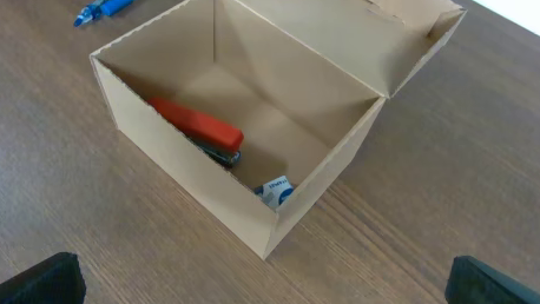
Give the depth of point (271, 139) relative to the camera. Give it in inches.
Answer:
15.2 inches
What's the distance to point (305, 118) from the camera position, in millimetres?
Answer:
387 millimetres
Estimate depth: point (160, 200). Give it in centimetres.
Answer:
34.2 centimetres
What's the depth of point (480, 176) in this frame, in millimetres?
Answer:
391 millimetres
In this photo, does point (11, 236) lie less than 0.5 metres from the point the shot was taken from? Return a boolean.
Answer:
true
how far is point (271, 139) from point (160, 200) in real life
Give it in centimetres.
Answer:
12.2 centimetres
